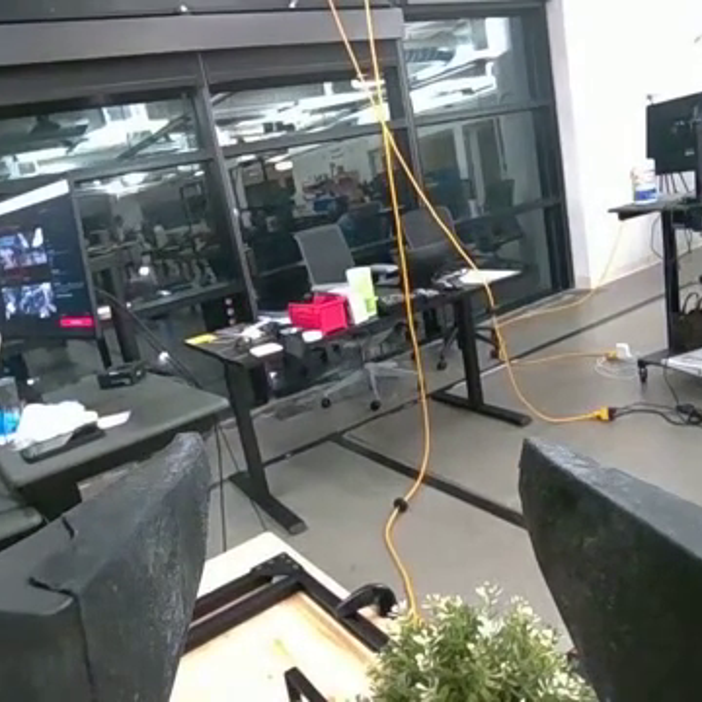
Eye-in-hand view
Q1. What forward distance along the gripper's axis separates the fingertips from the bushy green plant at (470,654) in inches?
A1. ~9.7 inches

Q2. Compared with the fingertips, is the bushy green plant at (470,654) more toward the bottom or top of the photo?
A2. bottom

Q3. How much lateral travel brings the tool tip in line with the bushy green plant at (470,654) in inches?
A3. right by 3.9 inches

